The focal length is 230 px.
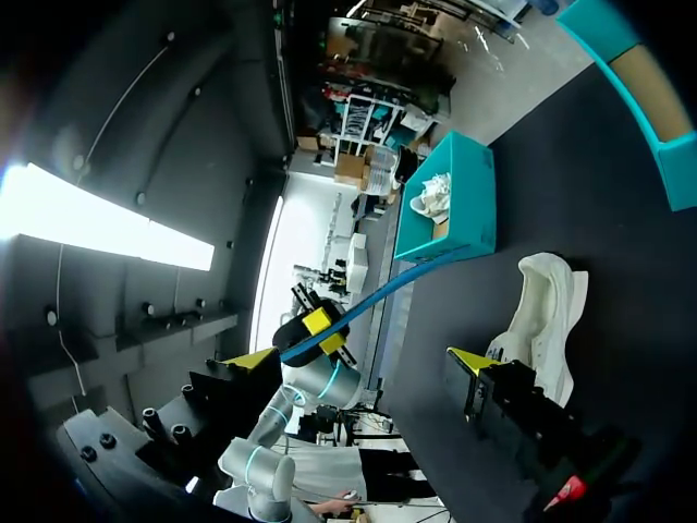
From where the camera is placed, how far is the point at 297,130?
4.066 m

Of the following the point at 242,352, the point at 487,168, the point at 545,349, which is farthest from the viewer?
the point at 242,352

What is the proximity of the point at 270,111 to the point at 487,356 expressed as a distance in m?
4.455

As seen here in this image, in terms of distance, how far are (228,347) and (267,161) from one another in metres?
4.391

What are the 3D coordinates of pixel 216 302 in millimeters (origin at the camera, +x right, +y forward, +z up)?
(-3066, 4012, -707)

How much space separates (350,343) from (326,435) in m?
3.154

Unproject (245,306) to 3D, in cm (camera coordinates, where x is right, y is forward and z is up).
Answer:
(-255.6, 443.9, -83.0)

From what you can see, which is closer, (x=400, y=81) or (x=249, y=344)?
(x=400, y=81)

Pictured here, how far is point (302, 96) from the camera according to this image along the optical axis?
2497 millimetres

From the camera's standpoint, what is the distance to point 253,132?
3560 mm

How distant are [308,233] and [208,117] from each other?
10.256 ft

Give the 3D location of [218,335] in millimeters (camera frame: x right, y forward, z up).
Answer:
(-3277, 4253, -1504)

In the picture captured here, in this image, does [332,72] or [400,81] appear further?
[400,81]

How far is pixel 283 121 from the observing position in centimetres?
373.7

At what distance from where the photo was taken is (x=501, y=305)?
0.419 m

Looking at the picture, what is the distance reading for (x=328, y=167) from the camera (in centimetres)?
486.5

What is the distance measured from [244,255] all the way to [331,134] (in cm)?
307.2

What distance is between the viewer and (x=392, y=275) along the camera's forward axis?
1.372 meters

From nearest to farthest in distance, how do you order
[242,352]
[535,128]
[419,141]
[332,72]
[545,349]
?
[545,349] → [535,128] → [332,72] → [419,141] → [242,352]

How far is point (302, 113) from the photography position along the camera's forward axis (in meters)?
3.777

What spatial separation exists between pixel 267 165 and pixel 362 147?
7.702ft

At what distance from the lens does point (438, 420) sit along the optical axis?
20.28 inches
